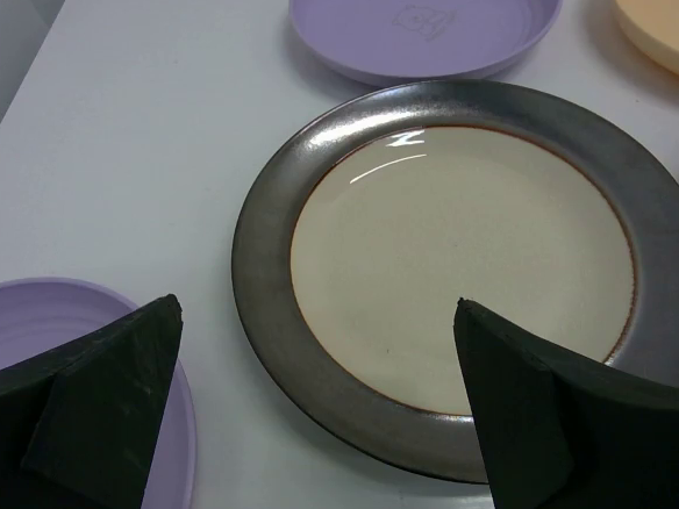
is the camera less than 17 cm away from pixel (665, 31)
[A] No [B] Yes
A

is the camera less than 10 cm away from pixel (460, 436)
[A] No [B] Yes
A

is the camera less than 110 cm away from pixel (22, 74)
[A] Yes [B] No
A

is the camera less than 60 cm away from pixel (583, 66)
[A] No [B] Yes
B

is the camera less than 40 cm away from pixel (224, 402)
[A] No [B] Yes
B

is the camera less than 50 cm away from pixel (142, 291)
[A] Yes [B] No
A

